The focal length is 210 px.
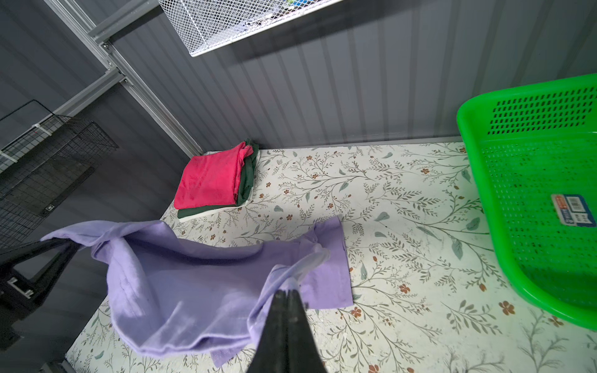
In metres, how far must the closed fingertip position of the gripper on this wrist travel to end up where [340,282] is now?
0.342

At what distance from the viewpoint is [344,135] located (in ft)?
2.049

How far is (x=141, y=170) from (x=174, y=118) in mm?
225

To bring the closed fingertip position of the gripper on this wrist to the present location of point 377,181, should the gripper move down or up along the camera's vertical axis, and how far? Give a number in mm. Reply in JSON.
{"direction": "up", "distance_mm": 50}

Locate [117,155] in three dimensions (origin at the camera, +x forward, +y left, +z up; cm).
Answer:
(69.9, 56.7, 8.1)

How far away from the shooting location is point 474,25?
1.162 ft

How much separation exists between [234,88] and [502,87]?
2.045 feet

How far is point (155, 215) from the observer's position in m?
0.808

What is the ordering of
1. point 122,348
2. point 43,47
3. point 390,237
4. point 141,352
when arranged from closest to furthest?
1. point 141,352
2. point 390,237
3. point 122,348
4. point 43,47

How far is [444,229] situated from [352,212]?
6.68 inches

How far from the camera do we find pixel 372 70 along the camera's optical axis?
46.1 centimetres

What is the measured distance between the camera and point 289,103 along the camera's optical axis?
602 millimetres

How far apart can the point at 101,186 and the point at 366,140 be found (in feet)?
2.723

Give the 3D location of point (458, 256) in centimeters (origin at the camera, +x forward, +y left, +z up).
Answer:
(35.3, -28.9, -11.9)

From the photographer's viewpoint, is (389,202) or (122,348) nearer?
(389,202)

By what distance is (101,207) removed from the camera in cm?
66.4

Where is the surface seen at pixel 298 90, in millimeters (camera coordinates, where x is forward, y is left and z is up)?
(561, -28, 227)

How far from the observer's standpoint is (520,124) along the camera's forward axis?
0.406 metres

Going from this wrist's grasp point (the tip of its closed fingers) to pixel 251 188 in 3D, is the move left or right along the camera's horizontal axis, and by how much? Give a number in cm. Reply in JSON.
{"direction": "left", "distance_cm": 10.8}

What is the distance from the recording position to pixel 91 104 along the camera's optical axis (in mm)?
637

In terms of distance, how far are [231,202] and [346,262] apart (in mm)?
340

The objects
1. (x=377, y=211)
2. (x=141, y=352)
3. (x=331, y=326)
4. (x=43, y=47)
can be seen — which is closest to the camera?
(x=141, y=352)

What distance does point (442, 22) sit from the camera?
366mm

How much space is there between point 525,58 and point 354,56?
290 mm

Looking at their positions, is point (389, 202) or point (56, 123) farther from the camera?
point (56, 123)

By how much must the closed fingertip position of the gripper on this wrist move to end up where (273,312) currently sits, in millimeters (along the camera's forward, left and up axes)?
(-17, 4, 5)

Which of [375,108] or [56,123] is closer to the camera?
[375,108]
